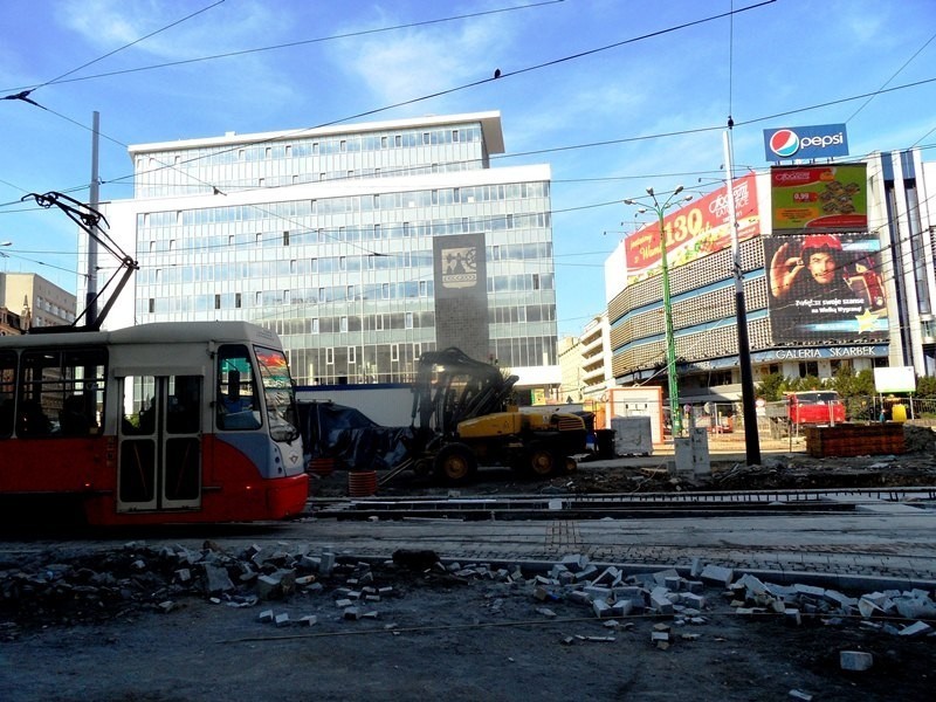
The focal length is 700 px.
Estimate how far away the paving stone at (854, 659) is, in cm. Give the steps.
Endpoints: (839, 660), (873, 661)
True size ≈ 19.8 cm
Size in pixels = √((873 - 839)² + (661 - 660)²) = 34 px
Distance from the camera = focal length × true size / size in pixels = 700 × 19.8 / 34 = 407.6 cm
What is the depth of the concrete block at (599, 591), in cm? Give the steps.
Endpoints: (583, 590), (612, 594)
True size ≈ 23.6 cm
Size in pixels = √((612 - 583)² + (594 - 590)²) = 29 px
Distance from the camera = focal length × true size / size in pixels = 700 × 23.6 / 29 = 569.7 cm
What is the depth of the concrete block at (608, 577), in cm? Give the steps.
Endpoints: (594, 586), (615, 566)
True size ≈ 25.4 cm
Size in pixels = √((615 - 594)² + (586 - 566)²) = 29 px
Distance from the camera = focal length × true size / size in pixels = 700 × 25.4 / 29 = 613.1 cm
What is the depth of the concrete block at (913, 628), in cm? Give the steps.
Endpoints: (897, 634), (931, 626)
True size ≈ 22.8 cm
Size in pixels = √((931 - 897)² + (634 - 626)²) = 35 px
Distance from the camera = focal length × true size / size in pixels = 700 × 22.8 / 35 = 456.0 cm
